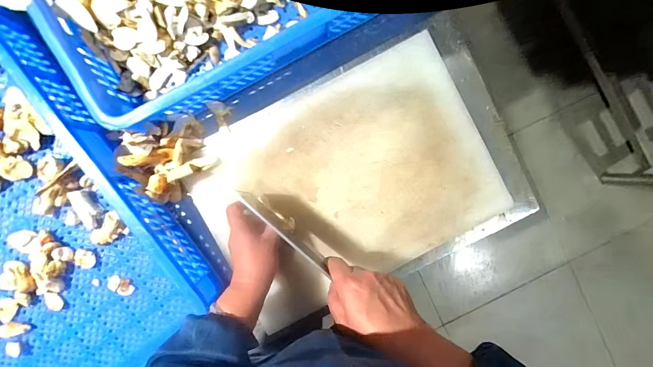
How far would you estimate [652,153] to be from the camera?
4.064ft

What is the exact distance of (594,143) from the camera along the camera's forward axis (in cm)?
134.1

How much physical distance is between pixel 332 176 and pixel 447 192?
18.9 centimetres

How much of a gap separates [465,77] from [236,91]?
380mm

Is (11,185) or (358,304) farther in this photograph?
(11,185)

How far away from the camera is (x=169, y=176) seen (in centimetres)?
46.1

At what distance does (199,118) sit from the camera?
0.508m

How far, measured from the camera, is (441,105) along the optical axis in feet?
1.633

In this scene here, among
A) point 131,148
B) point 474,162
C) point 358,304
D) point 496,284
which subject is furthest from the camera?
point 496,284

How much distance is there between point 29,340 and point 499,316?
1646 millimetres

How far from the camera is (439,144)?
1.646 ft

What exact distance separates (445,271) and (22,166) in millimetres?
1318

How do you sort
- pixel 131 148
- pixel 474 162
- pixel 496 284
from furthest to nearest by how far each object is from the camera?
pixel 496 284, pixel 474 162, pixel 131 148

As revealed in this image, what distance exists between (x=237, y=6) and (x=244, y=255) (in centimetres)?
36.7

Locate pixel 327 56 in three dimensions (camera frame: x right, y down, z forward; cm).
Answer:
(0.1, -21.5, 52.2)

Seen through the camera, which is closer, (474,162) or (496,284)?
(474,162)

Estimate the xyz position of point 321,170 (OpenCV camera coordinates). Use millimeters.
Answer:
(-9, -21, 502)

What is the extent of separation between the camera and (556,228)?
4.146 feet

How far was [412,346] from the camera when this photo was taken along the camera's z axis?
1.011 feet

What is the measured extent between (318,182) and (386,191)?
0.111 m

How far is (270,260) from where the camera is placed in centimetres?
40.8

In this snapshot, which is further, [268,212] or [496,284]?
[496,284]

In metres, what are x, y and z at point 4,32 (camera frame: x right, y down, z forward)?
(-0.468, -0.220, 0.452)
